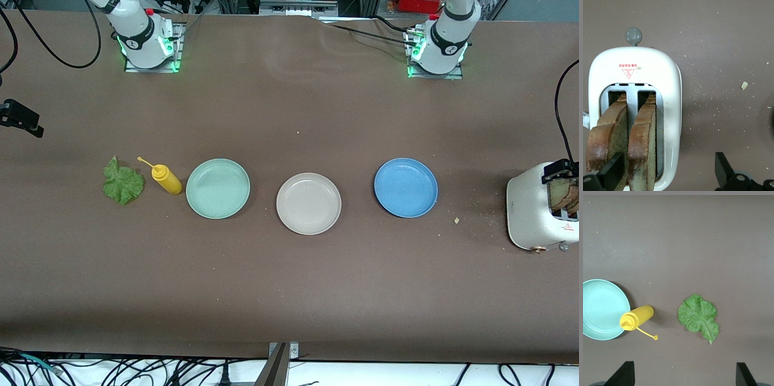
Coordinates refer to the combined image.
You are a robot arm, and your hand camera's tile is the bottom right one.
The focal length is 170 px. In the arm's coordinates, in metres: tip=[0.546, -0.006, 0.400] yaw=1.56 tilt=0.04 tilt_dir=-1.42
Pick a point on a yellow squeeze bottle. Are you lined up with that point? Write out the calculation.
Yellow squeeze bottle: at (637, 318)
Where the gripper would land: (698, 307)
Offset right in the image ≈ -0.149 m
Offset up in the image ≈ -0.008 m
Image right, in the arm's axes = (cos(yaw), sin(yaw)) = (cos(1.56), sin(1.56)) = (0.011, 1.000)
Image up, in the arm's axes = (-sin(yaw), cos(yaw)) = (-1.000, 0.011)
Move = offset right × image right + offset up × image up = -0.149 × (0.011, 1.000) + (-0.008) × (-1.000, 0.011) = (0.006, -0.149) m
New position = tip + move = (0.546, -0.006) + (0.006, -0.149) = (0.552, -0.155) m
Length of the move = √(0.006² + (-0.149)²) = 0.149 m
Lined up (within 0.02 m)? 0.149 ≥ 0.02, so no
